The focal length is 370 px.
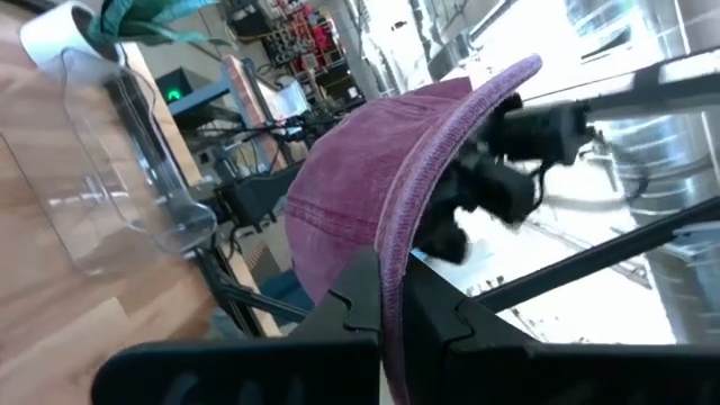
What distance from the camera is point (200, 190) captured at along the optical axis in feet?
2.32

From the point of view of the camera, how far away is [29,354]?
342 mm

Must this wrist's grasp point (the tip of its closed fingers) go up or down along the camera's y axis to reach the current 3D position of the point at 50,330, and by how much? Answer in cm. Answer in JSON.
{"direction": "down", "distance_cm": 10.8}

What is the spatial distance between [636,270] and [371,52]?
389.2 cm

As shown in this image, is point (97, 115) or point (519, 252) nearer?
point (97, 115)

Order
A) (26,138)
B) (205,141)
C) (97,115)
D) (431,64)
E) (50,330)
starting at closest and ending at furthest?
(50,330)
(26,138)
(97,115)
(205,141)
(431,64)

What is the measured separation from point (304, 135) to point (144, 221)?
1451mm

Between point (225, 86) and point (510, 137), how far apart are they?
1688 millimetres

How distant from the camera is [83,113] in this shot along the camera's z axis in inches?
21.58

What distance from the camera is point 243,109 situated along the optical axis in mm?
1783

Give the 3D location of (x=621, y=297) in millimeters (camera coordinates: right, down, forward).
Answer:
(2167, 769, 3016)

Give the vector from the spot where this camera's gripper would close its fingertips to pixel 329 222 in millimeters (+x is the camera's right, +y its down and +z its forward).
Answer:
(-22, -13, 21)

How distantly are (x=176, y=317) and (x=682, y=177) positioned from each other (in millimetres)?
2944

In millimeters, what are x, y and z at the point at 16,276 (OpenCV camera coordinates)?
(-346, 70, 360)

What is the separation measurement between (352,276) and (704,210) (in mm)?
824

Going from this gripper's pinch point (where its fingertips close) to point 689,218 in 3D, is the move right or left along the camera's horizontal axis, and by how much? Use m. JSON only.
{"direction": "right", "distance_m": 0.575}

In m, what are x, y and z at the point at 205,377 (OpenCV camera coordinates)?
(-0.015, 0.017, 0.035)

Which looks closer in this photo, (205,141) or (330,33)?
(205,141)

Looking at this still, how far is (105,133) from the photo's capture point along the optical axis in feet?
1.89

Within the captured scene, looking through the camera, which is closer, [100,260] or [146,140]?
[100,260]

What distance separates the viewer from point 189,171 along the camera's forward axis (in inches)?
31.61

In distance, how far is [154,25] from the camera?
20.55 inches

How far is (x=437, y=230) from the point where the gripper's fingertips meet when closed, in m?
0.28

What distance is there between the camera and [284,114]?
2.25 metres

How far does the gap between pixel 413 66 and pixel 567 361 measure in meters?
5.23

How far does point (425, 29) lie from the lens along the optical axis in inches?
185.73

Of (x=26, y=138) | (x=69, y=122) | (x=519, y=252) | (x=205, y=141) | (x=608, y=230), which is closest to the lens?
(x=26, y=138)
